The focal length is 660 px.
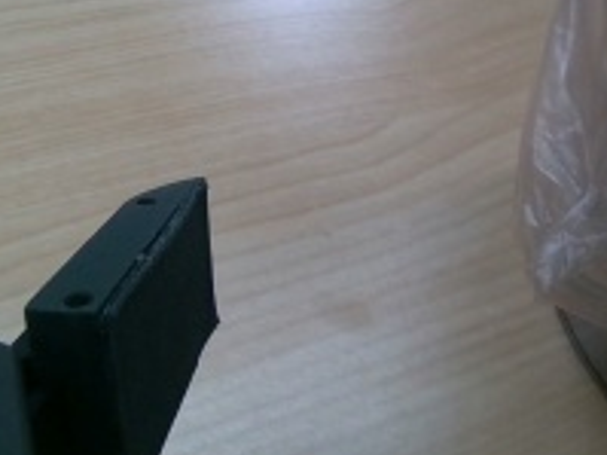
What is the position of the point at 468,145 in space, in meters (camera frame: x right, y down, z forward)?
(0.049, -0.024, 0.189)

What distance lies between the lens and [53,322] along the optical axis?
7.1cm

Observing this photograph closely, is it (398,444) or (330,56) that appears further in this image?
(330,56)

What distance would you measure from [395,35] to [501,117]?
0.047 m

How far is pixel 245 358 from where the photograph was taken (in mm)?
159

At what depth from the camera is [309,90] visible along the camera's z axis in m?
0.203

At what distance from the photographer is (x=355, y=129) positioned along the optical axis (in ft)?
0.637

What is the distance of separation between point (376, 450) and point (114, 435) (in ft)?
0.281

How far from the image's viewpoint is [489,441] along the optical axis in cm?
14.6

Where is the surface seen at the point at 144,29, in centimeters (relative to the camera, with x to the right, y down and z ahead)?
(-5.1, -6.5, 21.9)

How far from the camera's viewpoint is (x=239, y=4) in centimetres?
22.4

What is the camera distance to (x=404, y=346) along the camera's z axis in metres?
0.159

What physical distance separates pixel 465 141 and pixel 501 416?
8.0cm

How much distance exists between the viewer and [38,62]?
21.3cm

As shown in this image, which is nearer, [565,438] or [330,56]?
[565,438]

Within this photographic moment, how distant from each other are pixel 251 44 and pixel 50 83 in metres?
0.063

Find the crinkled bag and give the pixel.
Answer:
[599, 196]
